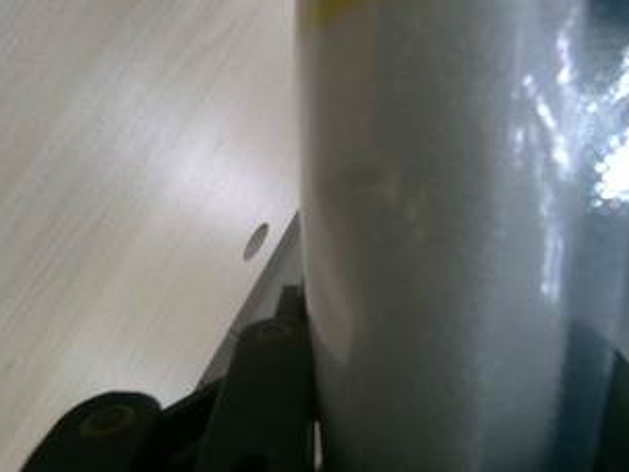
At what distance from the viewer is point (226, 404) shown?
6.4 cm

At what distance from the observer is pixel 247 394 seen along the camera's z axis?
0.217ft

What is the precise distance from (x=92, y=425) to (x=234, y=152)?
13.33 inches

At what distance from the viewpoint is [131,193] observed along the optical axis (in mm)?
288

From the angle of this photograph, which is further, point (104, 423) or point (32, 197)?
point (32, 197)

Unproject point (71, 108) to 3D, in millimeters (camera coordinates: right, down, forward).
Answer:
(-111, -59, 215)

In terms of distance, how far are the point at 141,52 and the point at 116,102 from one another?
29mm

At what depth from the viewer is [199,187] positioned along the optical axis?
362 mm

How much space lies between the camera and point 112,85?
9.09 inches

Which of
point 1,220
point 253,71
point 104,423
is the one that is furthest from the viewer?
point 253,71

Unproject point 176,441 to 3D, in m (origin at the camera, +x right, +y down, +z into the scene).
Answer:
(-0.021, 0.031, 0.070)

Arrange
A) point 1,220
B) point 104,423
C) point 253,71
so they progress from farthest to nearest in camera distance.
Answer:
point 253,71 > point 1,220 > point 104,423

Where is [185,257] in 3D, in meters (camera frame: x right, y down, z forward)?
(-0.111, 0.019, 0.401)

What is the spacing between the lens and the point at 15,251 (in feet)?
0.750

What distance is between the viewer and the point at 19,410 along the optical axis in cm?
30.0

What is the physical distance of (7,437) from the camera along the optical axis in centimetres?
30.1

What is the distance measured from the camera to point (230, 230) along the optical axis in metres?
0.458

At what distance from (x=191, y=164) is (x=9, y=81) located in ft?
0.513

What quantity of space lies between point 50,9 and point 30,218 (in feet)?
0.319

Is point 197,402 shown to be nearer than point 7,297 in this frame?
Yes

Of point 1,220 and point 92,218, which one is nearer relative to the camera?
point 1,220

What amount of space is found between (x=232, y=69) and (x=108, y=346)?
229mm

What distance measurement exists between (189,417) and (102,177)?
219mm
